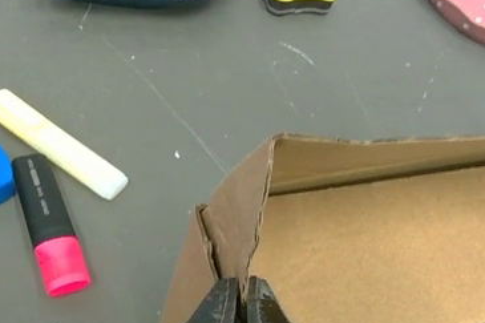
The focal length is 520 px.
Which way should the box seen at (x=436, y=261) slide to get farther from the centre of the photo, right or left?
right
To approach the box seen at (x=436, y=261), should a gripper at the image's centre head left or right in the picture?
right
